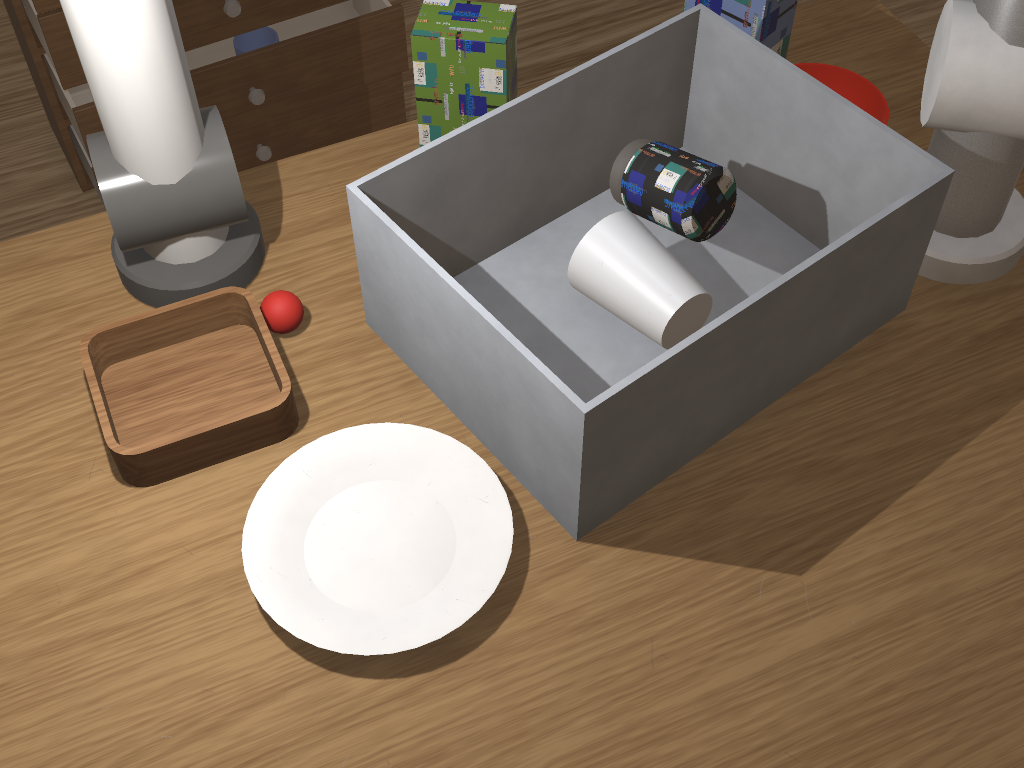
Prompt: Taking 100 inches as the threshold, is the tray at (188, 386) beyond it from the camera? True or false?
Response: false

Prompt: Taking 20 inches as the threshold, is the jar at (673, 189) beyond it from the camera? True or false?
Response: true

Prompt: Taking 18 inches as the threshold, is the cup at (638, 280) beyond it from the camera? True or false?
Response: true

